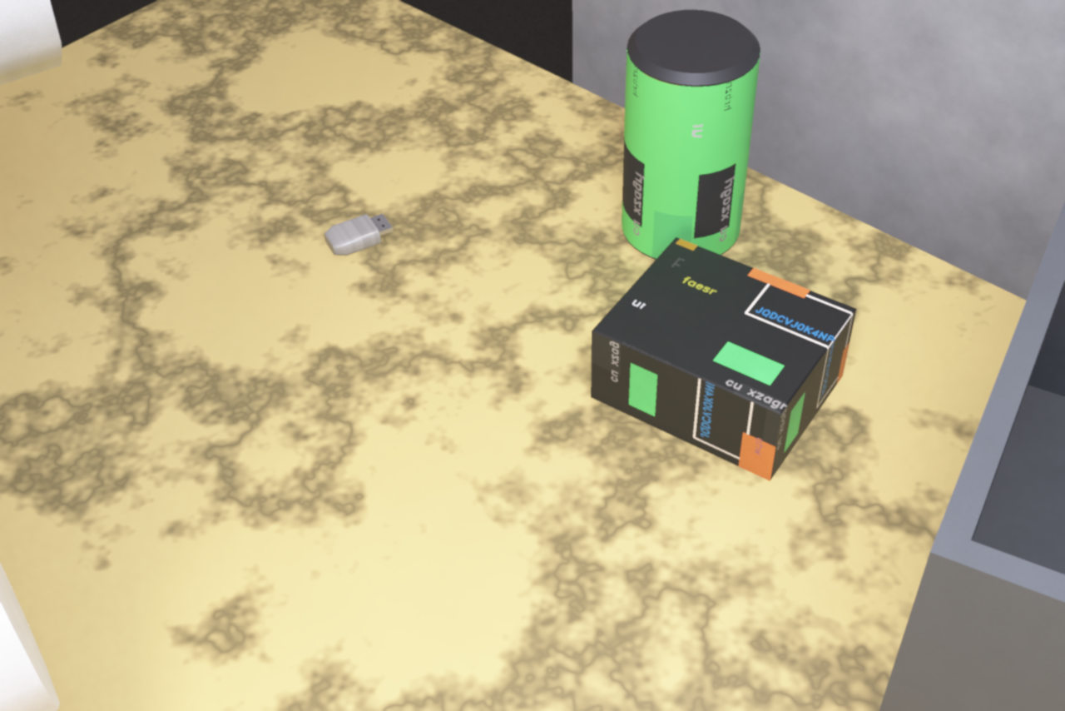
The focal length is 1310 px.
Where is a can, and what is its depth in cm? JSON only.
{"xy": [687, 130], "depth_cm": 64.7}
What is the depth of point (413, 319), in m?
0.690
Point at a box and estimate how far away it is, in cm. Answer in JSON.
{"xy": [720, 355], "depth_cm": 59.9}
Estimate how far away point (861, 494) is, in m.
0.601
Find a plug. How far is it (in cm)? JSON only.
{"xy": [357, 234], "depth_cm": 72.4}
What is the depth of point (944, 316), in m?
0.681
